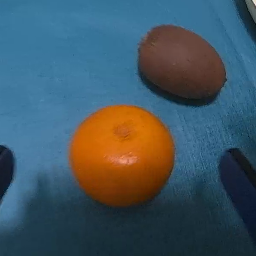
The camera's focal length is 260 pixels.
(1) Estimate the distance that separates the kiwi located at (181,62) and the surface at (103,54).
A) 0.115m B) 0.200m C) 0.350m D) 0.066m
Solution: D
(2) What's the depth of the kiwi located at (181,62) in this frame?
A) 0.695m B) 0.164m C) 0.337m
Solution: B
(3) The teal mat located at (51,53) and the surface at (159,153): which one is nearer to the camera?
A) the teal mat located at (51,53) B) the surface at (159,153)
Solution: B
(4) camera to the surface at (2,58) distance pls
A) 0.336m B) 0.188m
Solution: B
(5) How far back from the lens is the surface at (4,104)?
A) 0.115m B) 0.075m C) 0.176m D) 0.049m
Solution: C
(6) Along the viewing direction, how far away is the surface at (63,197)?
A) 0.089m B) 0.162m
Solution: B
